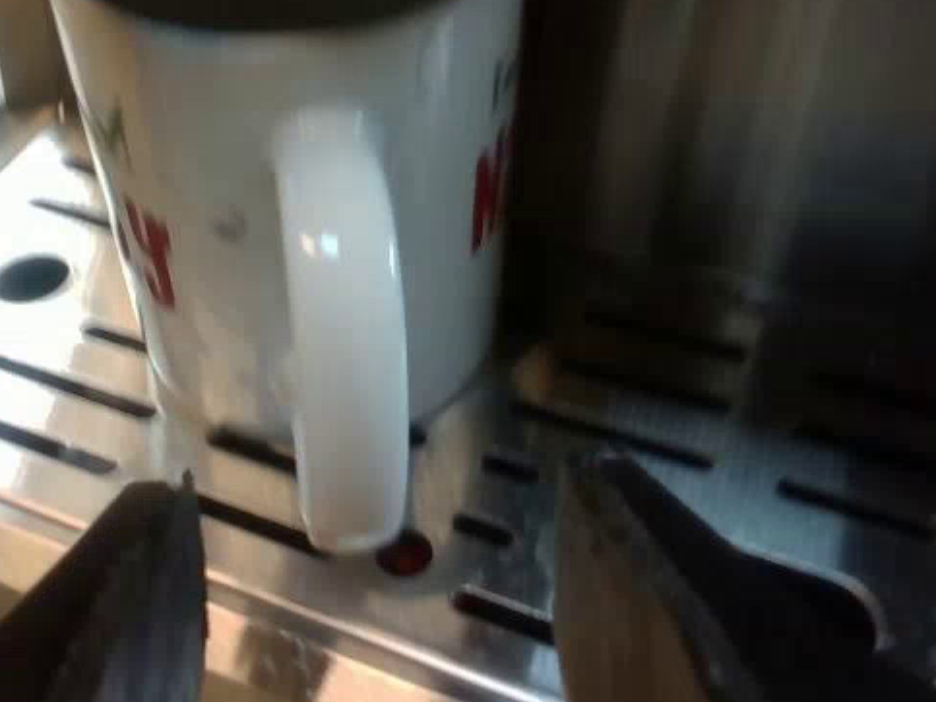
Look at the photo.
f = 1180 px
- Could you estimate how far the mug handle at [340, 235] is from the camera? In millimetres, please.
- 159 mm.
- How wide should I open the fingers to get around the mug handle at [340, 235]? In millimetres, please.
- 15 mm.
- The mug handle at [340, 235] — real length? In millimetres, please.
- 68 mm.
